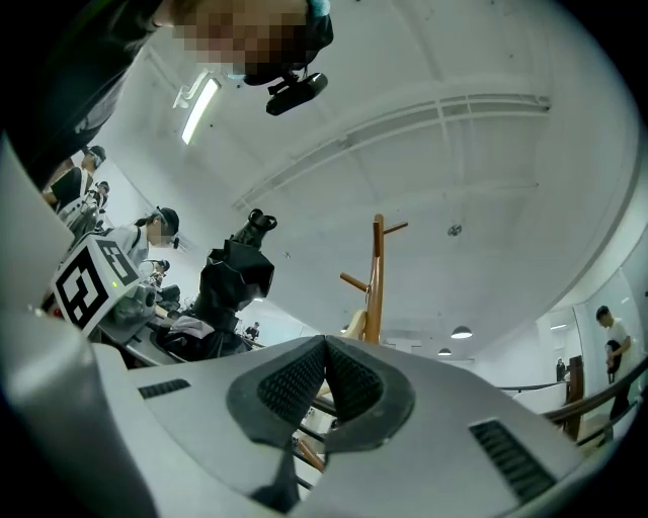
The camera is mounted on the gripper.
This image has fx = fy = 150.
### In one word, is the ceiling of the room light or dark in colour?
Light

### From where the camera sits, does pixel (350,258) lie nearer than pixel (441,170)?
no

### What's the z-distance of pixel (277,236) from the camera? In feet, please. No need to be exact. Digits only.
13

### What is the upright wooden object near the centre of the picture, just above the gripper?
A wooden coat rack

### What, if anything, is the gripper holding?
Nothing visible

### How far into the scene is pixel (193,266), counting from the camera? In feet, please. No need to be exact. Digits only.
14

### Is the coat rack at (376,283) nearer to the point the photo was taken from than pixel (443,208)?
yes

